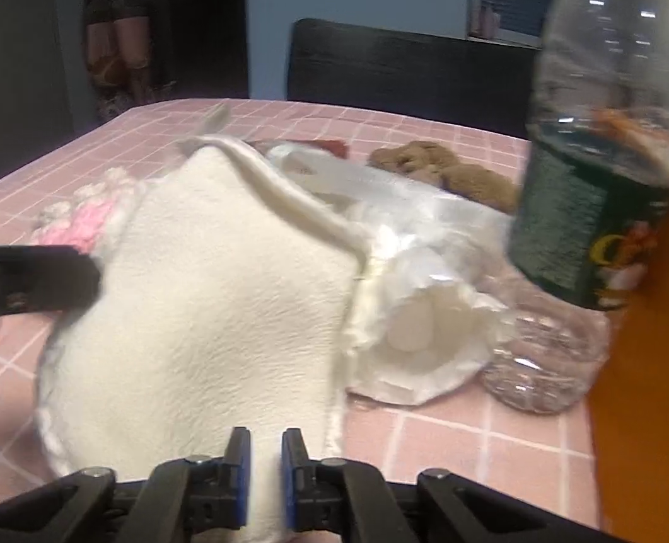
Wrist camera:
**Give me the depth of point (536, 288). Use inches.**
7.1 in.

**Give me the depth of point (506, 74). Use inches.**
25.0 in.

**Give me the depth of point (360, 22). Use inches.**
69.5 in.

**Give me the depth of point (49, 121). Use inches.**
87.1 in.

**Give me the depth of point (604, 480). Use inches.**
6.4 in.

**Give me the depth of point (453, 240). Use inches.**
8.2 in.

